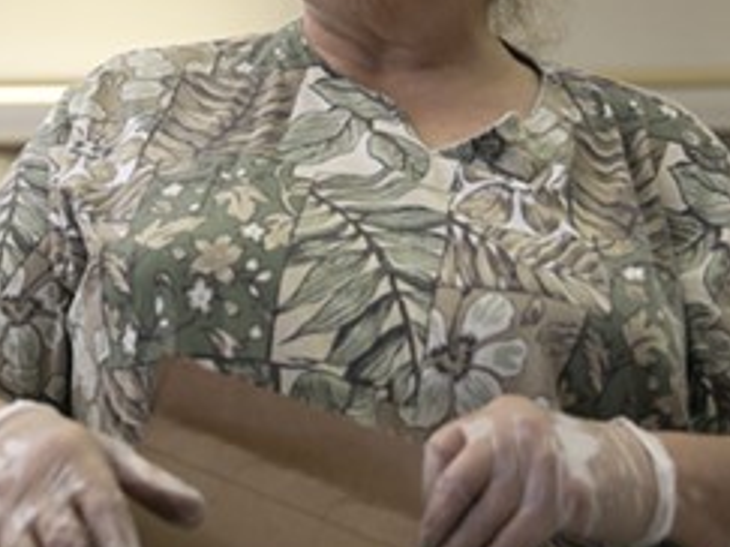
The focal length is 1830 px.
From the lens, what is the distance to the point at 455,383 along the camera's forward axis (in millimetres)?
1606

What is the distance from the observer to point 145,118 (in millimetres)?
1771

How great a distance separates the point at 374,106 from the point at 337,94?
4cm

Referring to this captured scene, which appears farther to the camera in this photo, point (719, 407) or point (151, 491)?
point (719, 407)

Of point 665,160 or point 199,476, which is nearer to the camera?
point 199,476

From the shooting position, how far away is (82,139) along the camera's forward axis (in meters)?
1.76

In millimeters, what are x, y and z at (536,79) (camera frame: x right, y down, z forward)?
(177, -201, 1916)

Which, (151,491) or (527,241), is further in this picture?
(527,241)

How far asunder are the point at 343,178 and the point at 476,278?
0.17 m

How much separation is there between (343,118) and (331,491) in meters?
0.51

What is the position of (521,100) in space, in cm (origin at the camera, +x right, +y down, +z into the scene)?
(16, -17, 186)

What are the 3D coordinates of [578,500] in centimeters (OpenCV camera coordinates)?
(15, 16, 135)

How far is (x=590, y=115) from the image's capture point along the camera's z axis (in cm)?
186

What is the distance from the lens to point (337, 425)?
138 cm

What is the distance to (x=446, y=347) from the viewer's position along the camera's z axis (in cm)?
161

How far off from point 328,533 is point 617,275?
0.45 m

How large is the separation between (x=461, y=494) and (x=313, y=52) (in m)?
0.71

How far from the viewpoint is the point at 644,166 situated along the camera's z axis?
1.83 meters

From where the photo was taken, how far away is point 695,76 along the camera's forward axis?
7.41 m

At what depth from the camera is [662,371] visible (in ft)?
5.47

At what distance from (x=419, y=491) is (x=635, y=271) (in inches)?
16.5
